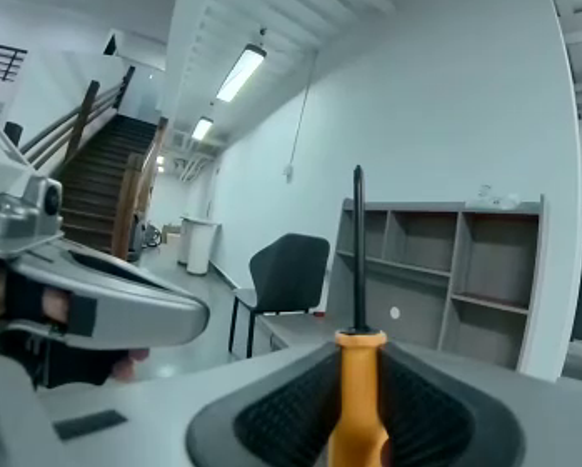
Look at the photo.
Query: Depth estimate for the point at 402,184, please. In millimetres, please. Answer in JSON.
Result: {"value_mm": 1031}
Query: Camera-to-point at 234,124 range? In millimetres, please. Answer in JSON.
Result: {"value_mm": 4355}
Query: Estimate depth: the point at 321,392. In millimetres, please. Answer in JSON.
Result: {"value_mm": 90}
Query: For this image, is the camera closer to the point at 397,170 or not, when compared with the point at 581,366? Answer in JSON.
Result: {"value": true}
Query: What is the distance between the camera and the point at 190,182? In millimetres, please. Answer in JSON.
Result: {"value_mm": 5318}
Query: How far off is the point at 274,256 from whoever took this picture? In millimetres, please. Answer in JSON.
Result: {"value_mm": 1187}
